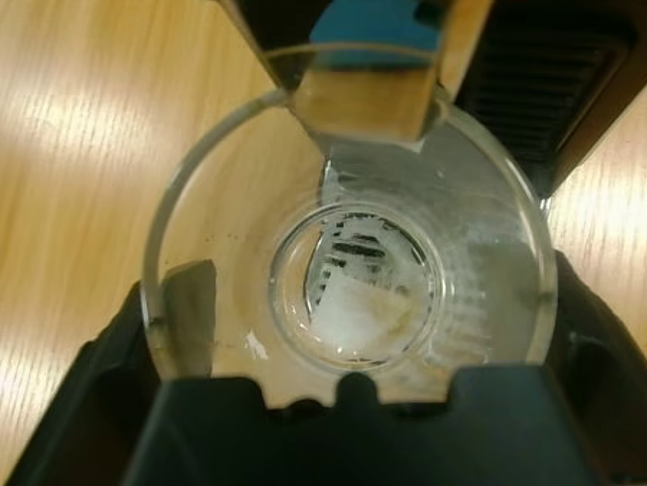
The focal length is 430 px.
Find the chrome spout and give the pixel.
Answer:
(364, 39)

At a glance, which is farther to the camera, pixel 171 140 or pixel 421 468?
pixel 171 140

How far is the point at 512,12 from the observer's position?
72 mm

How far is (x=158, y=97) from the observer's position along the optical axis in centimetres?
23.4

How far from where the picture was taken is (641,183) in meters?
0.166

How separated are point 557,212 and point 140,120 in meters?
0.206

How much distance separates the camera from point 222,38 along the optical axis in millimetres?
231

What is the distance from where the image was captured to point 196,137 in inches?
8.79

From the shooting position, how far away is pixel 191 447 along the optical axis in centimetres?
4.9

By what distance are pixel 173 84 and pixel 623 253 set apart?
0.224 m

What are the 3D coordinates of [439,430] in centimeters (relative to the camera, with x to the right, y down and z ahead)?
(1.3, 2.2, 4.7)

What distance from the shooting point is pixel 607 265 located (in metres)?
0.163

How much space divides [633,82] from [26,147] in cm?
27.9

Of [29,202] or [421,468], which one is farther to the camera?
[29,202]

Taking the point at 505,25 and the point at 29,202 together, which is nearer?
the point at 505,25

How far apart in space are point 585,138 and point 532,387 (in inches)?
3.25

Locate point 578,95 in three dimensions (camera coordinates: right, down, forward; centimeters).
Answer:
(5.4, -3.1, 9.0)

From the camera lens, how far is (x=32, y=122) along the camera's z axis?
25.2 centimetres
